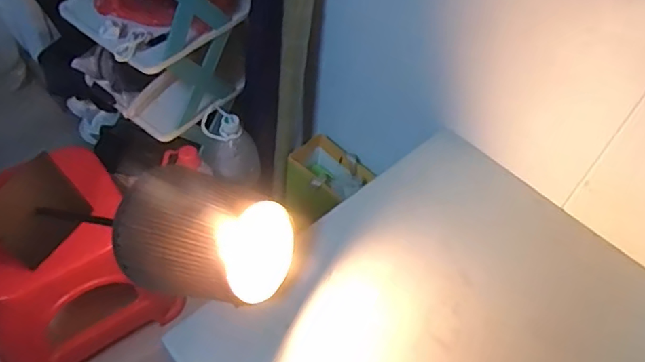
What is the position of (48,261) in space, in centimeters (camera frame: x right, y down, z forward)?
(-40.8, 11.8, 78.2)

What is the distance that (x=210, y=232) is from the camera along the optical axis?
1.722ft

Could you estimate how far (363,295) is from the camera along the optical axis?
0.611 meters

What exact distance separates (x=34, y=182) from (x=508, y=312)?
650 mm

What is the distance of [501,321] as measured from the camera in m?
0.607

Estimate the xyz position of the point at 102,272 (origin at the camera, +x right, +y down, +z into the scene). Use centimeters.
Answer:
(-34.6, 14.2, 82.8)

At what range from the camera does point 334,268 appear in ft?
2.059

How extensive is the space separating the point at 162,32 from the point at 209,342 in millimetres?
496

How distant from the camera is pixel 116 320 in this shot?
892mm

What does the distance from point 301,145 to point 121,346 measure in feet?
1.580

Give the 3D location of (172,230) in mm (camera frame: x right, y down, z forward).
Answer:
(-153, 50, 536)

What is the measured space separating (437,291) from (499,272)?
0.281ft

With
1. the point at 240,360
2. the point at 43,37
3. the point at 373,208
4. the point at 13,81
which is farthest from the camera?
the point at 13,81

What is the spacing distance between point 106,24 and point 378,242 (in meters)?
0.528

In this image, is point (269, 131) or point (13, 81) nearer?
point (269, 131)

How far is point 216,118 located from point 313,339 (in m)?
0.514

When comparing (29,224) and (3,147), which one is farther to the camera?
(3,147)

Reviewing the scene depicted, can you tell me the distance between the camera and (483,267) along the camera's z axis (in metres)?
0.651

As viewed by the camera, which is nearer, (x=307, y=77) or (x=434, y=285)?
(x=434, y=285)

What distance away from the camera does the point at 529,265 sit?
0.658 meters

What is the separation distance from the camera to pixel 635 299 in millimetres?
627

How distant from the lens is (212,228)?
0.524 metres

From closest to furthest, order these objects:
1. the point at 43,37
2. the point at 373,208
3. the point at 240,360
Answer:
the point at 240,360 < the point at 373,208 < the point at 43,37
